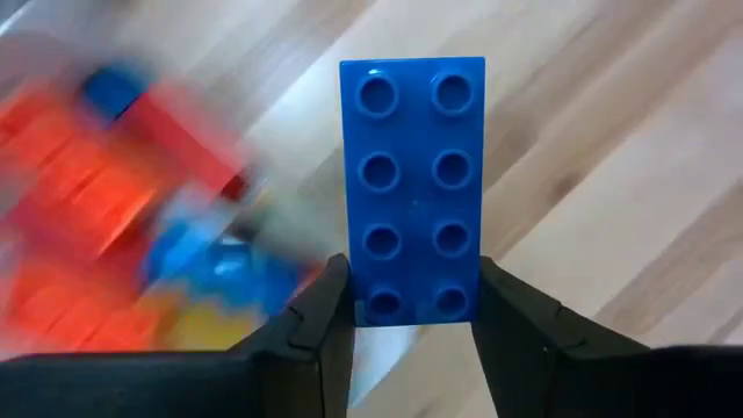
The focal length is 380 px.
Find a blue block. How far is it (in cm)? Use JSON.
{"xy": [411, 99], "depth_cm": 8.3}
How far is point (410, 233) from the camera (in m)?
0.090
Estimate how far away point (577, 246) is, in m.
0.264
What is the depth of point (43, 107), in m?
0.151
